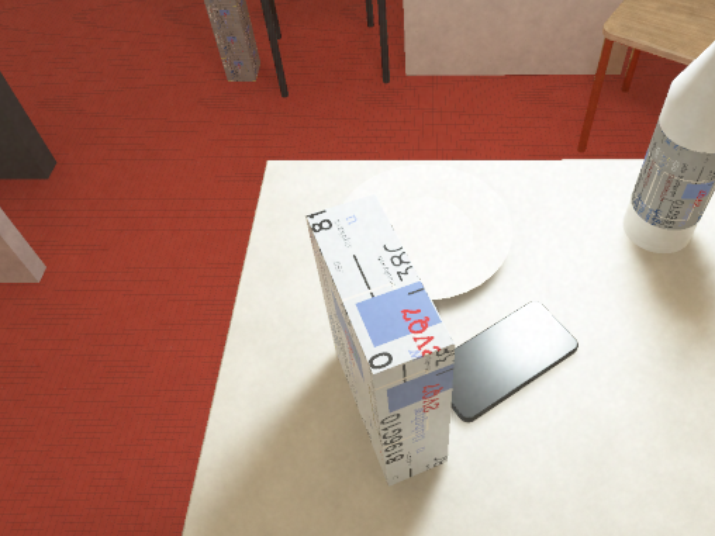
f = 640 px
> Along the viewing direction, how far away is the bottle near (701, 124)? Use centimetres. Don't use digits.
Fifty-four centimetres.
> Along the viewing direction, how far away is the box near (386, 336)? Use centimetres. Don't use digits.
Forty-one centimetres.
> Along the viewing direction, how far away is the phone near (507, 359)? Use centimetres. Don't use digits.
Sixty-one centimetres.
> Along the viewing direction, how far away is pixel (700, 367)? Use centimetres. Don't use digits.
Sixty centimetres.
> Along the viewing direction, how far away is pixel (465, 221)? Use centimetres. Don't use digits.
Seventy-three centimetres.
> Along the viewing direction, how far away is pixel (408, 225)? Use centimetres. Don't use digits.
Seventy-three centimetres.
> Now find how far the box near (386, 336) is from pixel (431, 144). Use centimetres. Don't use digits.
One hundred eighty-two centimetres.
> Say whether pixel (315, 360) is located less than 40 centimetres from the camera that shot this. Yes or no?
No.
